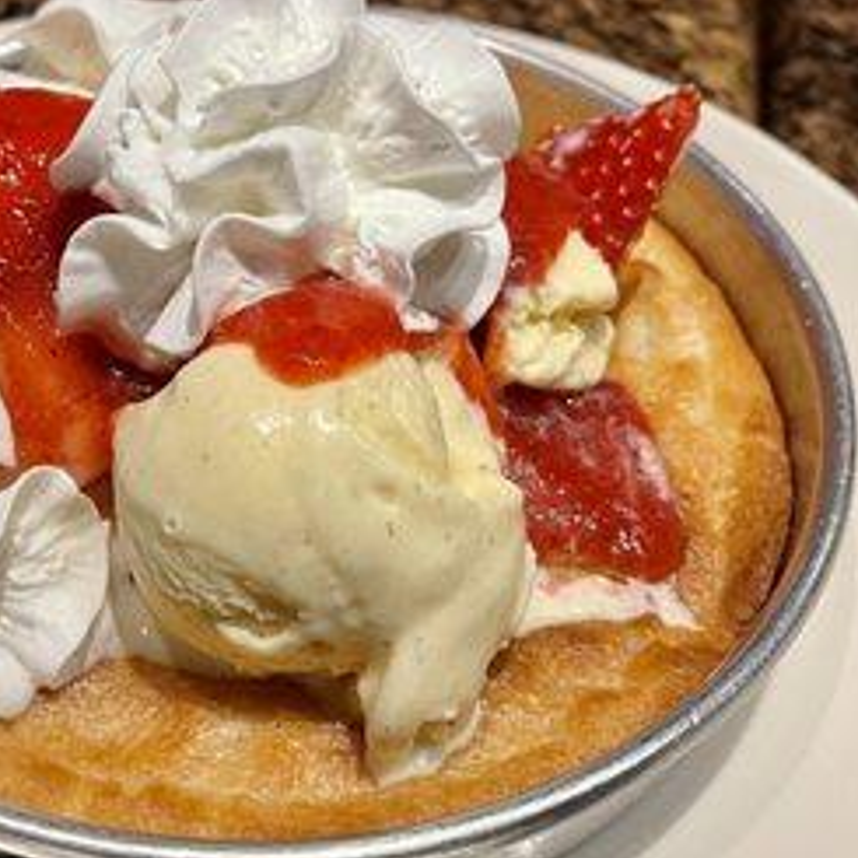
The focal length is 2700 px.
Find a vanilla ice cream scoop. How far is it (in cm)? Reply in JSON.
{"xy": [330, 537], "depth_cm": 33.9}
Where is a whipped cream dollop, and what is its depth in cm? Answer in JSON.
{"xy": [285, 166], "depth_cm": 36.0}
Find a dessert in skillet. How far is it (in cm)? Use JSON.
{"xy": [250, 425], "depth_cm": 34.2}
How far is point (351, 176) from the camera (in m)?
0.37
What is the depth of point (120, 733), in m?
0.36
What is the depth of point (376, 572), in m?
0.34
